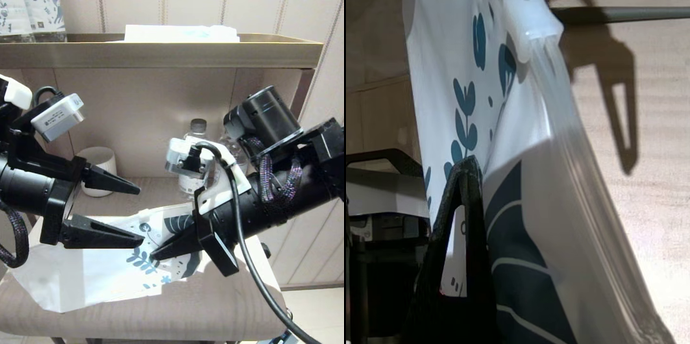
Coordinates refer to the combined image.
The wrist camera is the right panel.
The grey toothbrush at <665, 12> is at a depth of twenty-seven centimetres.
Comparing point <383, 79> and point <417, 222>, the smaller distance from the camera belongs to point <417, 222>.
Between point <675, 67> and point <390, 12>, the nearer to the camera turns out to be point <675, 67>.
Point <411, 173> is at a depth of eighty-one centimetres.
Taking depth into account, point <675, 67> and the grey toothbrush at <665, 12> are three centimetres apart.
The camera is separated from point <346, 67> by one hundred nineteen centimetres.
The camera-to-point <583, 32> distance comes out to twenty-seven centimetres.
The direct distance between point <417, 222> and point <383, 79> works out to fifty-five centimetres.
